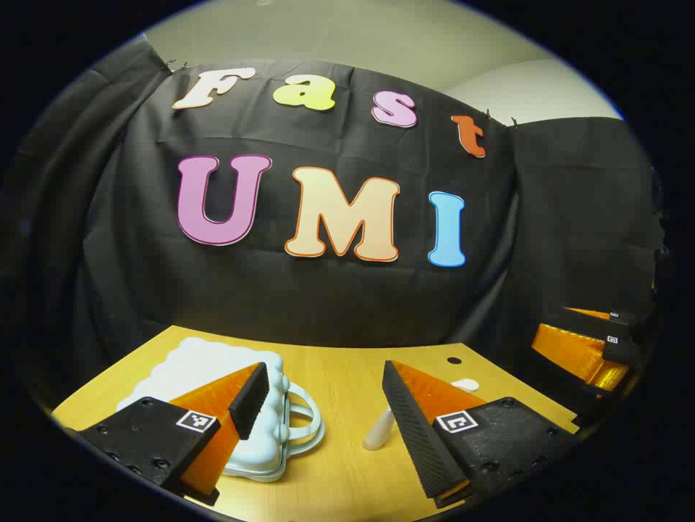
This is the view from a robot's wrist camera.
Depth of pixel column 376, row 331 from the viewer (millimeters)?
727 mm

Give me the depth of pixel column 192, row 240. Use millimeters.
584 mm

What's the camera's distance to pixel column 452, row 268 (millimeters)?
752 mm

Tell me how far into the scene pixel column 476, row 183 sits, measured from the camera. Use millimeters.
775 mm

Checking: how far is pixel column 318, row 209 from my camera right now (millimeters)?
649 mm

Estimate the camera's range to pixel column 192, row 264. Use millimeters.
597 mm

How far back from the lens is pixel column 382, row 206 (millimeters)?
690 mm

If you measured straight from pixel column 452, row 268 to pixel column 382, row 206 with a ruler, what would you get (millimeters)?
341 mm

